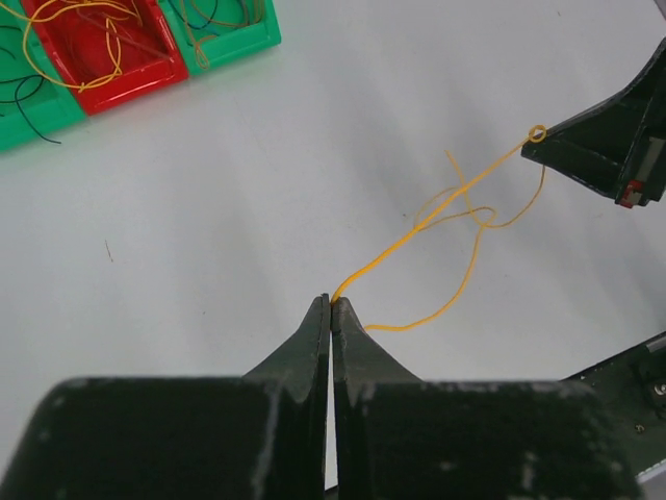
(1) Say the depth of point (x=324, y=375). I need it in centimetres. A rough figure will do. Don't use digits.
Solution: eight centimetres
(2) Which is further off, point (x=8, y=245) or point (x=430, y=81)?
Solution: point (x=430, y=81)
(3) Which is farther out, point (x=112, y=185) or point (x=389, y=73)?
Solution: point (x=389, y=73)
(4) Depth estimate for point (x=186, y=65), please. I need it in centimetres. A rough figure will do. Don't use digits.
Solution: forty-six centimetres
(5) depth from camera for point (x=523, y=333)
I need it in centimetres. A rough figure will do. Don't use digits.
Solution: forty-eight centimetres
